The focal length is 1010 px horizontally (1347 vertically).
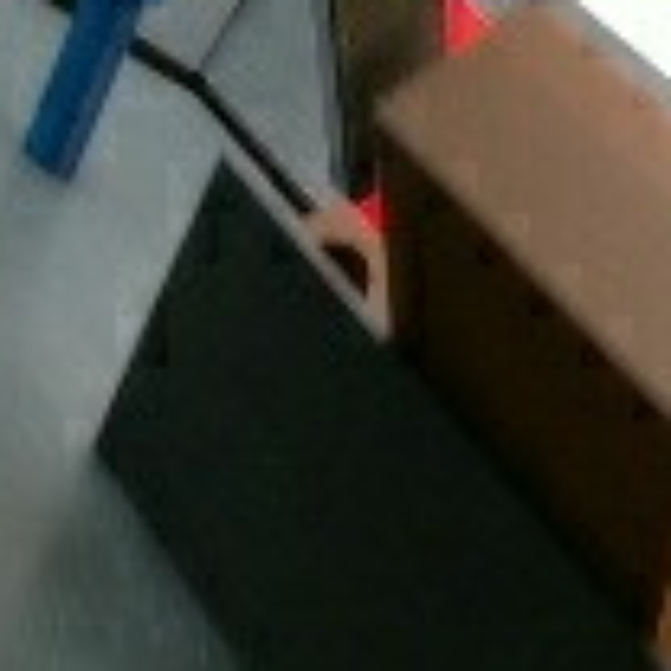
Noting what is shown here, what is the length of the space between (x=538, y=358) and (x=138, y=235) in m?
0.203

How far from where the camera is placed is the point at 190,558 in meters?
0.182

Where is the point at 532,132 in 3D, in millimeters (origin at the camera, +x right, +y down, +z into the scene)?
(27, -21, 139)

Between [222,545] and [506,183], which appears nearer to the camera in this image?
[506,183]

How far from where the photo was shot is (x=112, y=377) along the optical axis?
227 mm

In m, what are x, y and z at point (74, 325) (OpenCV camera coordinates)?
(-0.056, -0.001, 0.235)

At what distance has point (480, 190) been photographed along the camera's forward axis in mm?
134

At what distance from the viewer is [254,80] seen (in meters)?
0.537

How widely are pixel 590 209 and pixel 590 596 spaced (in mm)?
40

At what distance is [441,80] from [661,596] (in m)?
0.062

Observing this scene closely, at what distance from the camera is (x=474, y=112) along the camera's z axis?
0.466 feet

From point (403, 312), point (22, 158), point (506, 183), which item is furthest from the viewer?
point (22, 158)

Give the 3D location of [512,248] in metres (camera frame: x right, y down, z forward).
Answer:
(0.023, -0.008, 0.129)

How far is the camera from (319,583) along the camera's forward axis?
0.164 metres

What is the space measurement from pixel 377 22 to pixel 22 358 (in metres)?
0.094

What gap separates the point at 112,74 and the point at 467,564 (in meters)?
0.193

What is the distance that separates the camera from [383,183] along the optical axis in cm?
14.9

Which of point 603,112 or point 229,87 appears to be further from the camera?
point 229,87

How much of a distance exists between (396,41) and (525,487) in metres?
0.053

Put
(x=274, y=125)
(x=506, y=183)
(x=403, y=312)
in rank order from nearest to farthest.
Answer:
(x=506, y=183) < (x=403, y=312) < (x=274, y=125)

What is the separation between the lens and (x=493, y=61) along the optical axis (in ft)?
0.482

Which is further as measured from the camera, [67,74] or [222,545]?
[67,74]

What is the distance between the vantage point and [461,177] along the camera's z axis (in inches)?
5.35
